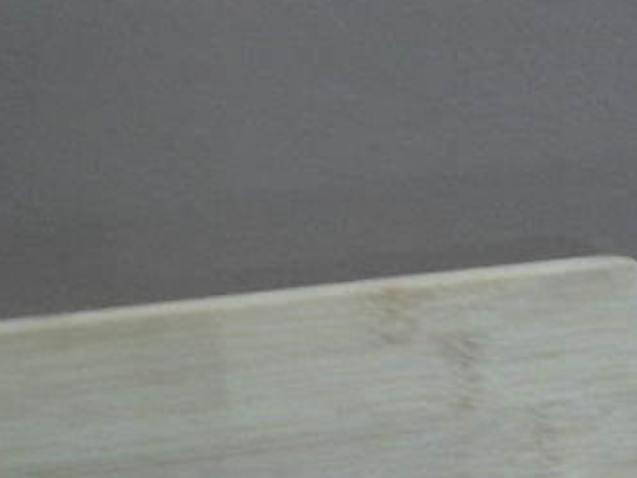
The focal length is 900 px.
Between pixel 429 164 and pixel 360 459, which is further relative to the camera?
pixel 429 164

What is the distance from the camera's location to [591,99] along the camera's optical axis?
0.257 m

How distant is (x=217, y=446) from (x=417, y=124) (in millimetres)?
102

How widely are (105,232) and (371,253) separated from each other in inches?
2.86

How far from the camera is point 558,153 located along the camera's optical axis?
255 mm

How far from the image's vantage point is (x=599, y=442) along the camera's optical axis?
236 millimetres

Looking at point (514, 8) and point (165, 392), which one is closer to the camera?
point (165, 392)

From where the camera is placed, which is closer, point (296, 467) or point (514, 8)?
point (296, 467)

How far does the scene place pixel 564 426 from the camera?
23.5 centimetres

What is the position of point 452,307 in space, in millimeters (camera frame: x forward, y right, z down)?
(233, 34, 17)

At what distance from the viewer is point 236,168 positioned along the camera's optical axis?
0.803 feet

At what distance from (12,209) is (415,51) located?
0.119 metres

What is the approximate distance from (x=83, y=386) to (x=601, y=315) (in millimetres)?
133

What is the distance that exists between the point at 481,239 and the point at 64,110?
0.120 meters

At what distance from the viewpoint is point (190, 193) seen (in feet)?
0.799

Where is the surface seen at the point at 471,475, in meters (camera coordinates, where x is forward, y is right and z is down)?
(0.232, 0.038, 0.059)

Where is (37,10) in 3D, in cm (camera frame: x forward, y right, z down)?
(23.9, -7.7, -6.2)

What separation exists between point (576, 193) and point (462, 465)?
8.2cm

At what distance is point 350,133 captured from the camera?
0.816ft

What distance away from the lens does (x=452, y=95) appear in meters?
0.252

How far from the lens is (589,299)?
9.32 inches
